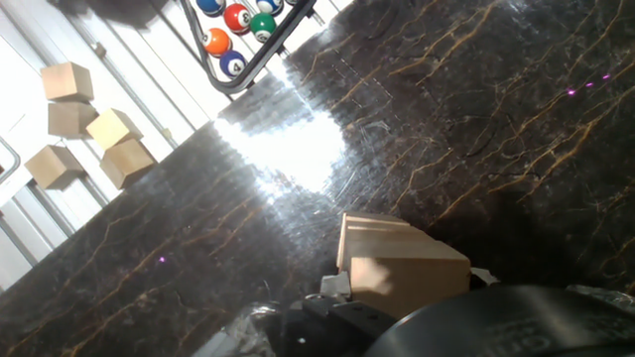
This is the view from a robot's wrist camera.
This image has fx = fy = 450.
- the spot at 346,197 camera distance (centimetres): 43.2
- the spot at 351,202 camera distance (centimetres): 43.2
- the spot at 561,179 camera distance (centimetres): 42.8
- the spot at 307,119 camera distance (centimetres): 43.4
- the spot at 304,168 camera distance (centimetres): 43.3
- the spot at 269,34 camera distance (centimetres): 42.4
